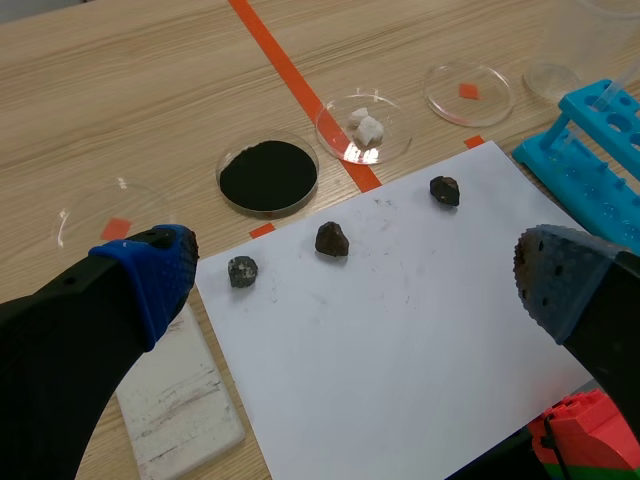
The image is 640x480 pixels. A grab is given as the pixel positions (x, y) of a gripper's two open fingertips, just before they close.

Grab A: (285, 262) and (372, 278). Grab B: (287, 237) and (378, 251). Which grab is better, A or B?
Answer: B

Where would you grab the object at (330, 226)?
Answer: [[303, 241], [362, 246]]

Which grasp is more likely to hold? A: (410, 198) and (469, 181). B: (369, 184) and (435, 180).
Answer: A

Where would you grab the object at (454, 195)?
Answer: [[421, 200], [464, 191]]

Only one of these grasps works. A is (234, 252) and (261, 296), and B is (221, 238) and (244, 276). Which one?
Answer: A

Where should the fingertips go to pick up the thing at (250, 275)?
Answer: [[232, 256], [256, 295]]

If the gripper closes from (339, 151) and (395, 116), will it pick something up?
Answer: Yes

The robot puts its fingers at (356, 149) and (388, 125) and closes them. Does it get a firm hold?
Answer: Yes

